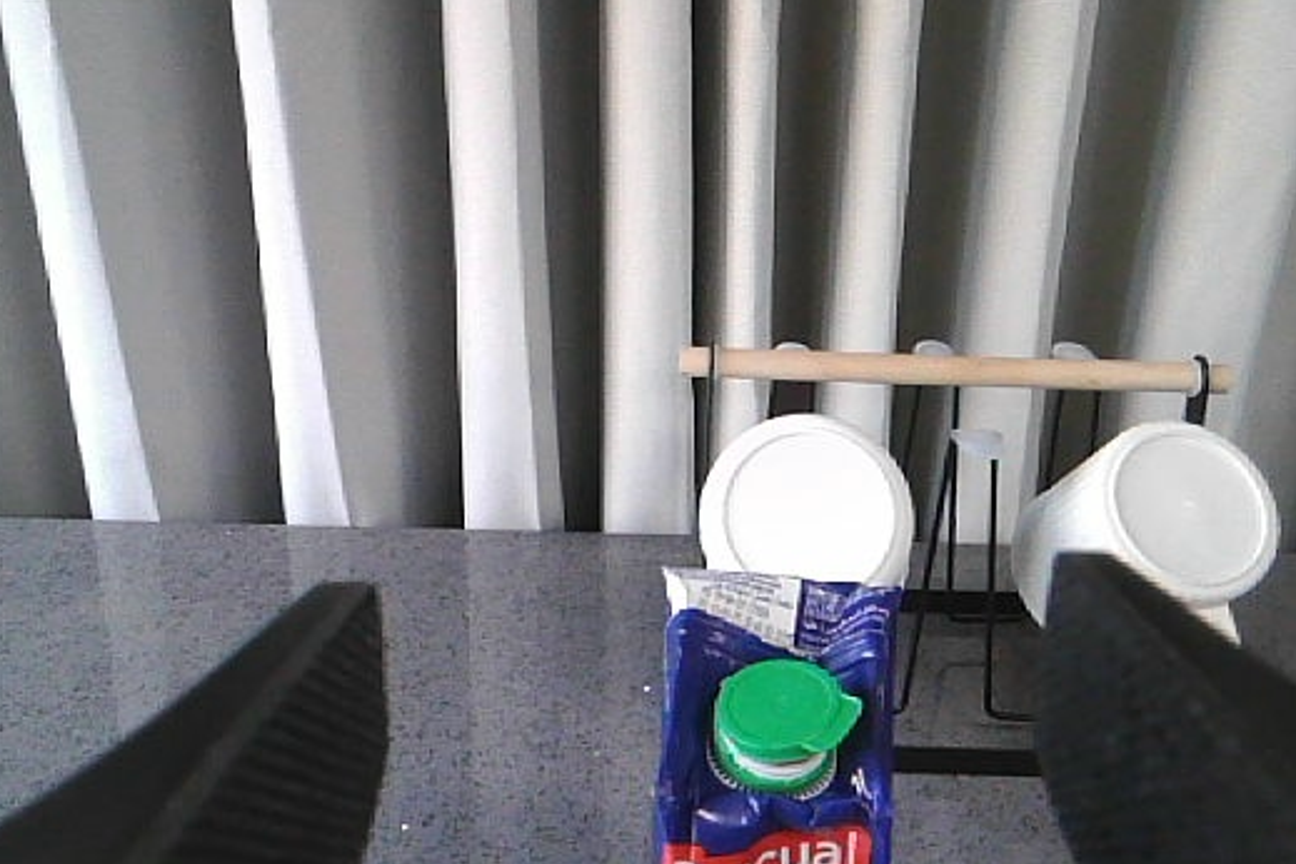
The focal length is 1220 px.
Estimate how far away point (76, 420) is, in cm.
71.0
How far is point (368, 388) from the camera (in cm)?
69.9
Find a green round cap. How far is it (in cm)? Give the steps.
Pixel: (782, 712)
Edges: (736, 774), (816, 665)
Size in pixels = √((816 - 736)² + (774 - 665)²) = 135 px
Physical size ≈ 3.2 cm
Depth = focal length × physical size / size in pixels = 1220 × 3.2 / 135 = 28.9 cm
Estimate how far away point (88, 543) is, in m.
0.709
